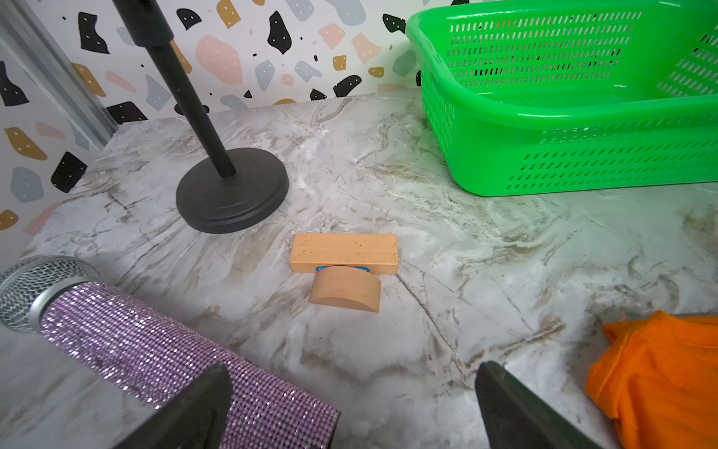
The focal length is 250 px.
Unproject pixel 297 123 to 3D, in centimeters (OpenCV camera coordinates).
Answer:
(-8.1, -14.0, 35.1)

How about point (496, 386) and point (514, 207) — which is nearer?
point (496, 386)

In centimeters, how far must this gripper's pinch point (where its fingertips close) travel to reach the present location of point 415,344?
8.6

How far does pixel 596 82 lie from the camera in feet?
1.148

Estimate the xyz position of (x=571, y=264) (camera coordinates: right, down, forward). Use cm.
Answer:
(17.5, 2.6, 20.3)

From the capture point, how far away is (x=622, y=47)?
0.323m

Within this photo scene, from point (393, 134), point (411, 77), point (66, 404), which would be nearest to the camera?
point (66, 404)

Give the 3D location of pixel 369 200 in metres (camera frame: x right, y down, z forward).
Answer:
(0.014, -0.029, 0.255)

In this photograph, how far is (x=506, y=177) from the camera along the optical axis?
0.733 ft

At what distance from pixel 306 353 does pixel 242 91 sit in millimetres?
372

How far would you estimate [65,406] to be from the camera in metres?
0.152

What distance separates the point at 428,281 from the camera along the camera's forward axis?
19.7cm

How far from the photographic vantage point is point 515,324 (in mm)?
175

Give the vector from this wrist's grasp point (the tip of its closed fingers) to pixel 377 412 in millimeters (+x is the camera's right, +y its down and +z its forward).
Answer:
(13, 48, 51)

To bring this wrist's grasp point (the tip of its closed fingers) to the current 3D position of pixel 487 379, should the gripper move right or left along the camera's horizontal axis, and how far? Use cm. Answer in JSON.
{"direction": "right", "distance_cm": 4.6}

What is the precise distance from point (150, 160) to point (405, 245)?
32.2cm

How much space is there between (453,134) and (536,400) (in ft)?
0.653

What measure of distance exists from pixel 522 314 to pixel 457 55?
0.300 metres

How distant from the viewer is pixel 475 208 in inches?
9.55

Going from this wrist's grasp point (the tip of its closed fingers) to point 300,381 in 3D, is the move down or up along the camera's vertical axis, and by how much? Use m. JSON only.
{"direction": "down", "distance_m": 0.038}

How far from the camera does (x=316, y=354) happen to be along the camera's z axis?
0.166 metres

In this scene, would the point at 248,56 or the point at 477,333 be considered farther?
the point at 248,56

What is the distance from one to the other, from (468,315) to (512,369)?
0.125ft

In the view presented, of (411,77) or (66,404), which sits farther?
(411,77)

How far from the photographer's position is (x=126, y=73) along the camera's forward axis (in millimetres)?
336

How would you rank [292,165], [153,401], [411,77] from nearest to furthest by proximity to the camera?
1. [153,401]
2. [292,165]
3. [411,77]

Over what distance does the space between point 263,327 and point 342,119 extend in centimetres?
27.9
